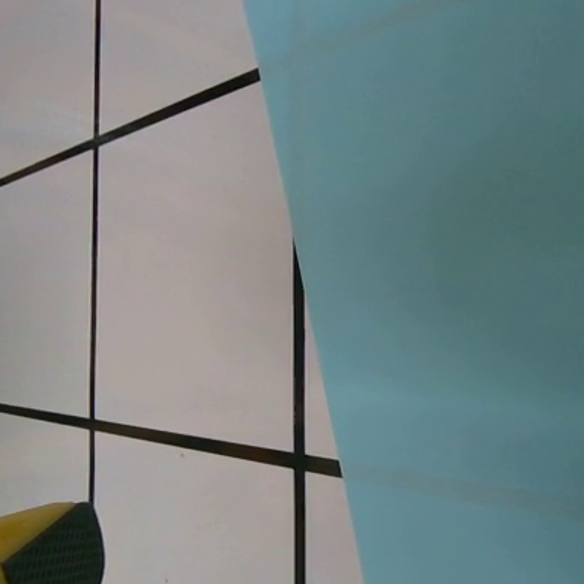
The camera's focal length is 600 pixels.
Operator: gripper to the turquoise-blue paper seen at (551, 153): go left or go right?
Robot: right
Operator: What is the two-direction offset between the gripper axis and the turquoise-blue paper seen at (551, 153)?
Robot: right 1.4 inches, up 2.0 inches
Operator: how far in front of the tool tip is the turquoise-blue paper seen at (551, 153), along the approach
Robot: 1.6 inches
